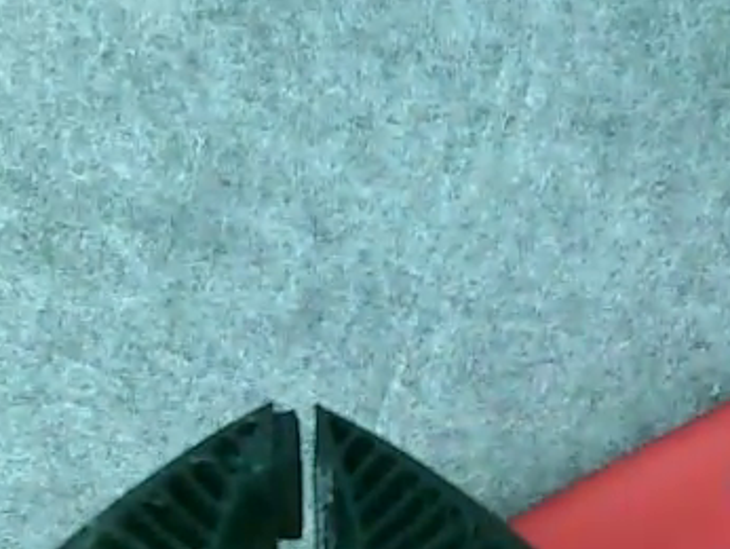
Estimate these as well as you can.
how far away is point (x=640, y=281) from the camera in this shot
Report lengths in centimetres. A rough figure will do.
25 centimetres

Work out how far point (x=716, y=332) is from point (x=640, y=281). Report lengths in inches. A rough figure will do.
1 inch

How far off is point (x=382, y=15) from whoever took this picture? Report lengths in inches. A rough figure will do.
9 inches

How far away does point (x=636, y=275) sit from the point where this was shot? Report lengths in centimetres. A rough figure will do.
25 centimetres

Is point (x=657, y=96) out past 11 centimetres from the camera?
yes

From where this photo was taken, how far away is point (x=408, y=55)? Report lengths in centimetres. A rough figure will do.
23 centimetres

